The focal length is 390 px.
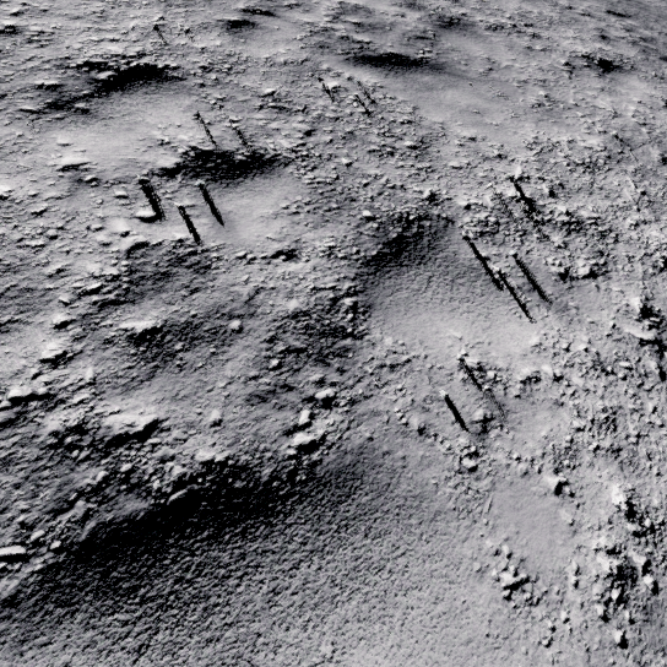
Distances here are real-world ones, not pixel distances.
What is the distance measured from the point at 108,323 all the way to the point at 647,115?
5719 mm

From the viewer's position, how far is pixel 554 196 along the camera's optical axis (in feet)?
9.60

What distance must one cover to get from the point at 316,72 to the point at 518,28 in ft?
12.3

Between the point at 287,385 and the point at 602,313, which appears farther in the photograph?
the point at 602,313

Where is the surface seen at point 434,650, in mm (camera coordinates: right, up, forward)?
(303, -953, 1159)

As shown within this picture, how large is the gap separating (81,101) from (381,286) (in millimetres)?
2140

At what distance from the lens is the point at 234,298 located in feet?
5.86

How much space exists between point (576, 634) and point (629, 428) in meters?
0.95

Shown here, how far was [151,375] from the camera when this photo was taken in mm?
1489

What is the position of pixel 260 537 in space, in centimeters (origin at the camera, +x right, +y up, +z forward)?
(-24, -66, 124)

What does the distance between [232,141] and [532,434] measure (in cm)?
233

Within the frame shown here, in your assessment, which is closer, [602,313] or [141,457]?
[141,457]

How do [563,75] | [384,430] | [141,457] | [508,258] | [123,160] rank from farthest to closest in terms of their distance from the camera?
1. [563,75]
2. [508,258]
3. [123,160]
4. [384,430]
5. [141,457]

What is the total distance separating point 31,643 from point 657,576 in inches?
79.5

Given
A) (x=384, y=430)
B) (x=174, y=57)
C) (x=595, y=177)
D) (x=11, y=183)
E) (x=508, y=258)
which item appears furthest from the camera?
(x=595, y=177)

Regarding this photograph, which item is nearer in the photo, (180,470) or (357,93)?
(180,470)

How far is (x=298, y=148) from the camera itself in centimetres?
258

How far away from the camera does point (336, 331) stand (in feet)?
5.88

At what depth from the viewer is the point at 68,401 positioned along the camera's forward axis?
1.37 m

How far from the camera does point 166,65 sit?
2.80 m

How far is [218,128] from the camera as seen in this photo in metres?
2.51

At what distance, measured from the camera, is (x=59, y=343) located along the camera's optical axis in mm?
1491

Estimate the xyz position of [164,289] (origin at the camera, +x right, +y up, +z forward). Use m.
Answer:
(-0.75, 0.19, 1.73)
